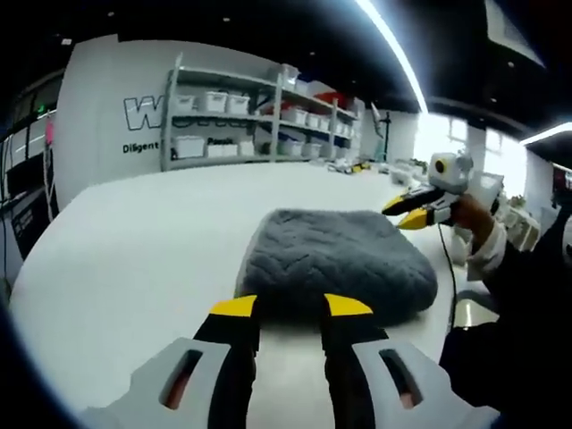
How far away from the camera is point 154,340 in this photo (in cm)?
10.4

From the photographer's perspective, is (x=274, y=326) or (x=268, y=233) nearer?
(x=274, y=326)

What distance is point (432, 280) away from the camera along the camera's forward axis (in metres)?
0.144

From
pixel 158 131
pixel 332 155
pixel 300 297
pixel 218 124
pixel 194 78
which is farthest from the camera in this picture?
pixel 332 155

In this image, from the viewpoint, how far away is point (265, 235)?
20.7 centimetres

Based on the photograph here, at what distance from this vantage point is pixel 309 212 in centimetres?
28.0

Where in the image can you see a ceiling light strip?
(393, 45)

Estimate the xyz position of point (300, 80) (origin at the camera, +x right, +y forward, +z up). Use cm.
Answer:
(19.9, 277.1, 235.5)

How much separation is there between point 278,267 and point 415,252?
0.524 feet

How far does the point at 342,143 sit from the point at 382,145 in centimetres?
308.7

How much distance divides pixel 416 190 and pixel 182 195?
23.34 inches

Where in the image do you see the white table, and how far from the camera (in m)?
[134,241], 0.239 m

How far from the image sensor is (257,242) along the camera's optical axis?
189mm

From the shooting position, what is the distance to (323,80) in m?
3.865

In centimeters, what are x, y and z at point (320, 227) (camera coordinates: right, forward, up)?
(3.9, 23.5, -1.8)

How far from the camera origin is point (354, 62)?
2804 millimetres

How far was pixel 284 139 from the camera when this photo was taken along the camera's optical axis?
150.70 inches

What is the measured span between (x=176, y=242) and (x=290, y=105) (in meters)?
3.995

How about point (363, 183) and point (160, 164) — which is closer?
point (363, 183)
